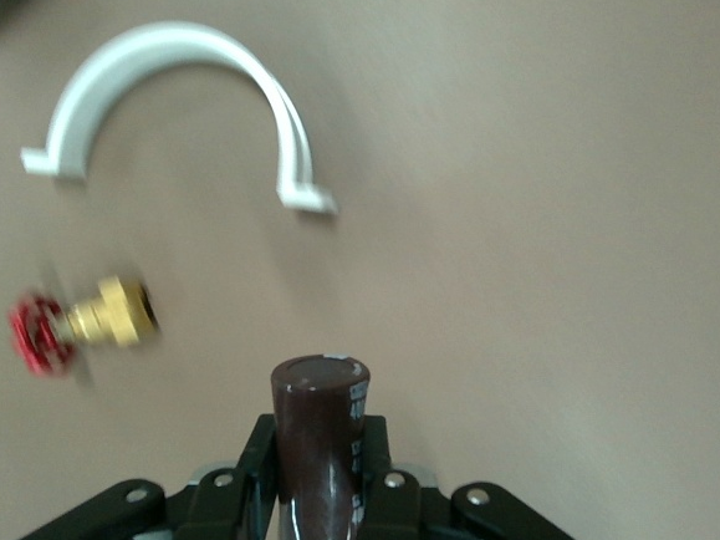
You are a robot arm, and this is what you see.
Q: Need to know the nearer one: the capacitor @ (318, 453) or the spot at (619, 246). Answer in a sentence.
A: Of the capacitor @ (318, 453) and the spot at (619, 246), the camera is closer to the capacitor @ (318, 453).
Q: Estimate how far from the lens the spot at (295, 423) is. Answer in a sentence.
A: The range from the camera to the spot at (295, 423) is 13.4 cm.
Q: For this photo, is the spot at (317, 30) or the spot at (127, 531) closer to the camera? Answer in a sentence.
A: Out of the spot at (317, 30) and the spot at (127, 531), closest to the camera is the spot at (127, 531).
